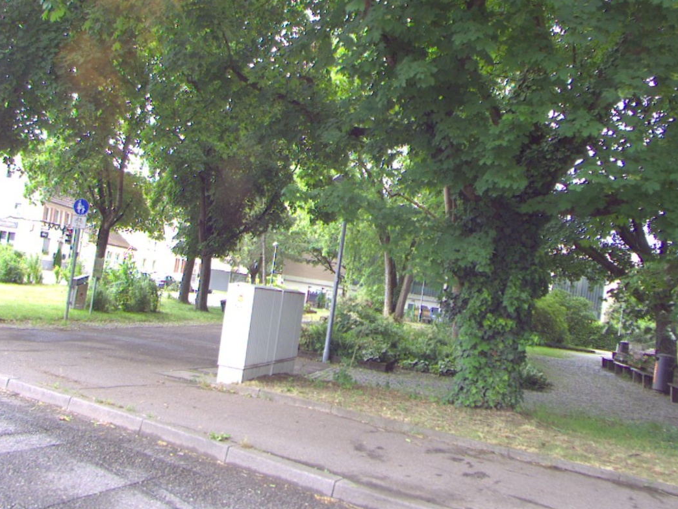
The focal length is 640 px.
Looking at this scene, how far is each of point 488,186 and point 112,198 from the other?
26972 mm

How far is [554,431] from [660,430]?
9.25 ft

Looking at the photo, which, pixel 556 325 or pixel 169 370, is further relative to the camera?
pixel 556 325

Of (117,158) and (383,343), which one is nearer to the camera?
(383,343)

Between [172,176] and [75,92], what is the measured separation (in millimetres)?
10939

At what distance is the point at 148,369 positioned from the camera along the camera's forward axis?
937cm

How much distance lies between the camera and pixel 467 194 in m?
8.27

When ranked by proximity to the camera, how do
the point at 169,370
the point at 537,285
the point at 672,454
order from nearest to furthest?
the point at 672,454
the point at 537,285
the point at 169,370

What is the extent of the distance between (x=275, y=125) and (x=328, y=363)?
597cm

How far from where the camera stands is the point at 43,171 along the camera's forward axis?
26.3 metres

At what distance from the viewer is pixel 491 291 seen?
876cm

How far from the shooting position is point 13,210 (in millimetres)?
57572

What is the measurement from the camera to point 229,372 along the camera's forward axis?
8.49 meters

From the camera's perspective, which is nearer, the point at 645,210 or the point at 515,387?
the point at 645,210

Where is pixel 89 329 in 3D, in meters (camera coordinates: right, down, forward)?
(-5.91, 1.71, 14.89)

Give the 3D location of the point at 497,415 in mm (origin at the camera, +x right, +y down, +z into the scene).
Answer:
(2090, 2059, 8518)

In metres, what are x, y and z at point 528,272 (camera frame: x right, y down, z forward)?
(2.49, 0.24, 8.56)

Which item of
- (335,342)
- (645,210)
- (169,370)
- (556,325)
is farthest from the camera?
(556,325)

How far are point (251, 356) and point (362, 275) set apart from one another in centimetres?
3773

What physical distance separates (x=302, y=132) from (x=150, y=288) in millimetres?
14292

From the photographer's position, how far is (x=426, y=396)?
999 centimetres

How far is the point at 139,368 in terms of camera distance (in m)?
9.32

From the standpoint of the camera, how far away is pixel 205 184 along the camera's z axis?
26.9 meters
